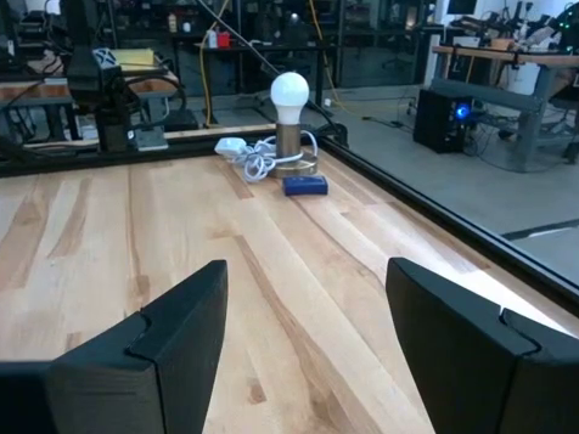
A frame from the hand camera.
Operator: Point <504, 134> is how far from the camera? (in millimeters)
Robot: 3473 mm
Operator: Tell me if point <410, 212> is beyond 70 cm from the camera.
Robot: no
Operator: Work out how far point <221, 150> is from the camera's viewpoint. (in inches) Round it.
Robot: 27 in
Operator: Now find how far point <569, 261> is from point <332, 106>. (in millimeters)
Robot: 3012 mm
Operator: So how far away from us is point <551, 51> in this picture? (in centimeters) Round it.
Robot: 275 cm
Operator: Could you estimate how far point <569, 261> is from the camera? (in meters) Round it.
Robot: 1.93 m
